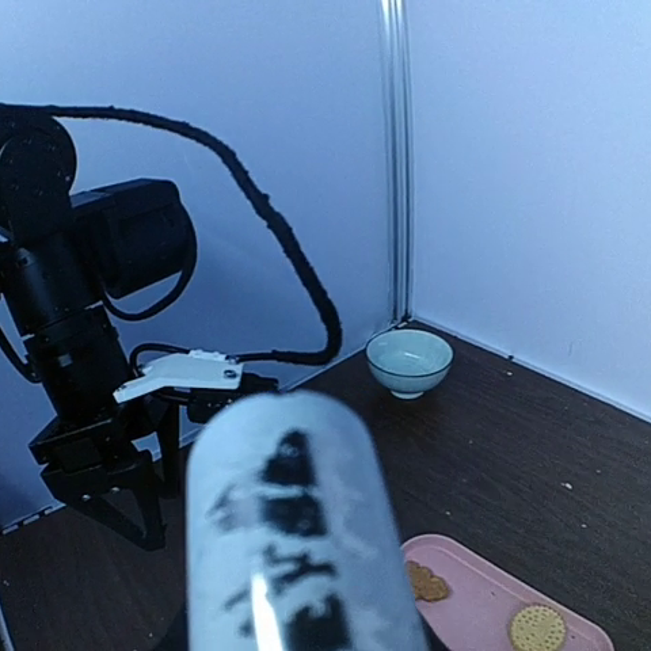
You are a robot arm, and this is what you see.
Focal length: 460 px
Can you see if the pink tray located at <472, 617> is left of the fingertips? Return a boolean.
False

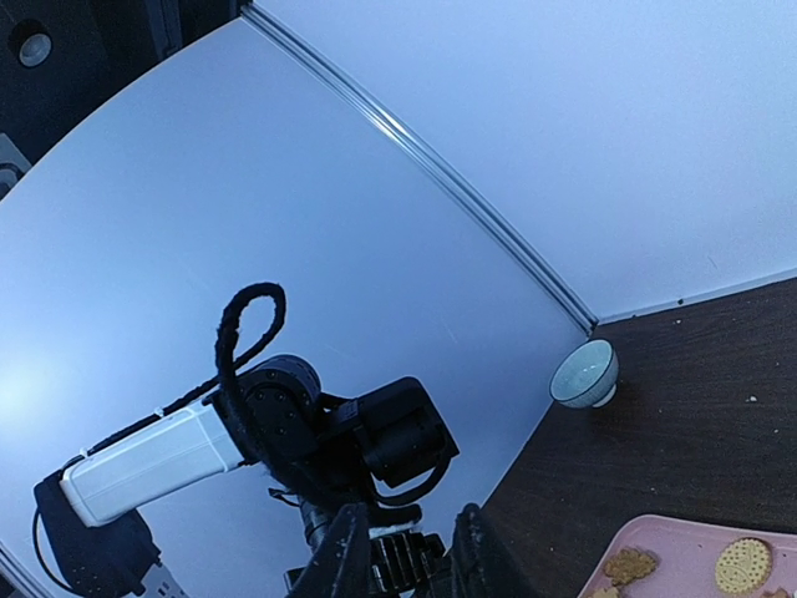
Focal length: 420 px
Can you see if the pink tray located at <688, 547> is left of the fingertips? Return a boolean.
False

